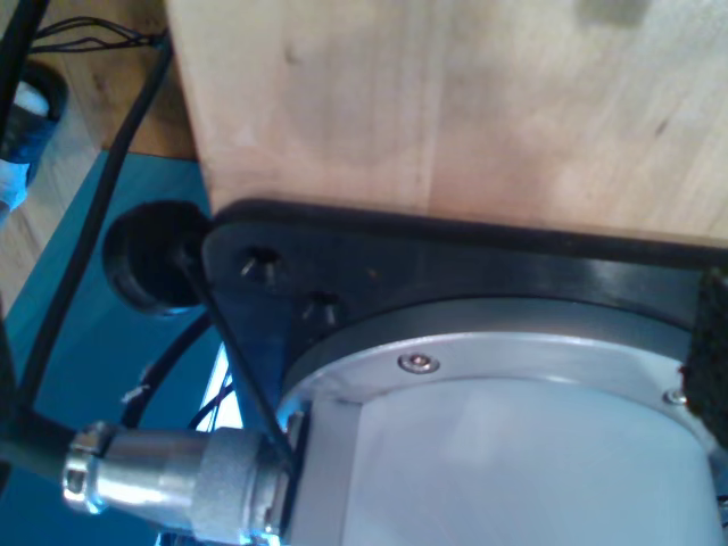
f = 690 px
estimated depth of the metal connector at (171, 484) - 142 mm
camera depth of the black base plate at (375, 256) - 123 mm
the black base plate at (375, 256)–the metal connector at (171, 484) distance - 65 mm
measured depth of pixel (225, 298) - 140 mm
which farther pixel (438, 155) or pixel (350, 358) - pixel (350, 358)
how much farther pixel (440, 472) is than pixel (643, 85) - 31 mm
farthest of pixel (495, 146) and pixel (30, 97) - pixel (30, 97)
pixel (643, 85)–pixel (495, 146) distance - 22 mm
